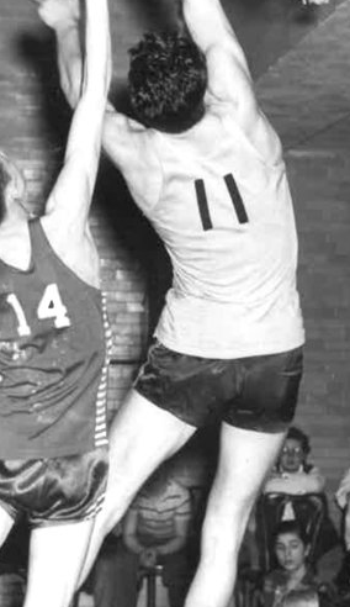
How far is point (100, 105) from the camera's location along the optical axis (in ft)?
16.4

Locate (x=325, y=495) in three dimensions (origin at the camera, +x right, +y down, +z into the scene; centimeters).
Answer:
(126, 160, 1251)

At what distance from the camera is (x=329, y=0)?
861 cm

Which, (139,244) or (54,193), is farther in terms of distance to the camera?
(139,244)

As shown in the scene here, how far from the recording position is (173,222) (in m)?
5.58

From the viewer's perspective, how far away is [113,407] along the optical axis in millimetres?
12670

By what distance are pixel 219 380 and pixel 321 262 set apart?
7.53 meters

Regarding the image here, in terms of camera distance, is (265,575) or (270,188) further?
(265,575)

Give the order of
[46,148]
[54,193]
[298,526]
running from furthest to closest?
[46,148], [298,526], [54,193]

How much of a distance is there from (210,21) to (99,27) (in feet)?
1.71

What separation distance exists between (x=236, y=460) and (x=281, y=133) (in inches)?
264

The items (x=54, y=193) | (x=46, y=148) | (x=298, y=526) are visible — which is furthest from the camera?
(x=46, y=148)

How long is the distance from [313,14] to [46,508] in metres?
4.75

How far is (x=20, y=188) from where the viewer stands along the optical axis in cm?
510

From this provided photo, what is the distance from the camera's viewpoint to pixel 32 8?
41.0 ft

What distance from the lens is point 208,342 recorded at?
224 inches

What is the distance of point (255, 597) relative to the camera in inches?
442

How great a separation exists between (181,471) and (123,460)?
708 centimetres

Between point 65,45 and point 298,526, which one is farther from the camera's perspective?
point 298,526

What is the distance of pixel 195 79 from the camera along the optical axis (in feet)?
17.2

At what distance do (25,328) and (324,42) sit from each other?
186 inches

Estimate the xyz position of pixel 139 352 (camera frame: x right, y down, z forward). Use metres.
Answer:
(-0.30, 0.42, 12.73)

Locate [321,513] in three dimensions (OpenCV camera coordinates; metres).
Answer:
(1.16, 1.67, 11.92)
